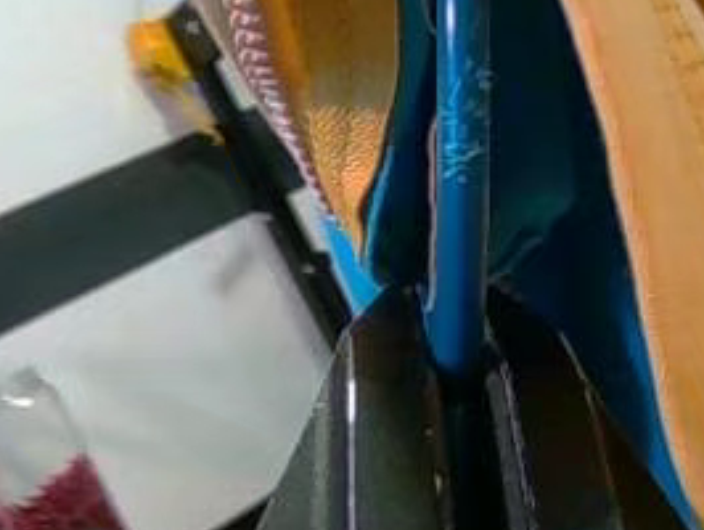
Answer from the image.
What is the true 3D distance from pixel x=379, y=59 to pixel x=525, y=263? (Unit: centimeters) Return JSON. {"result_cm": 2.8}
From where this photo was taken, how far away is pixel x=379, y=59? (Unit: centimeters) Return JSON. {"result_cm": 10.9}
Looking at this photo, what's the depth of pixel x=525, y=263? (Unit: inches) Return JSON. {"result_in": 4.7}
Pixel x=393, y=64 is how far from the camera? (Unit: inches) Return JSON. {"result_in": 4.3}
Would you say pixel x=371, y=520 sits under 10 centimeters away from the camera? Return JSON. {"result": true}
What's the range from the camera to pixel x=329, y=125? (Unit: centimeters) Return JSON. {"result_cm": 11.4}
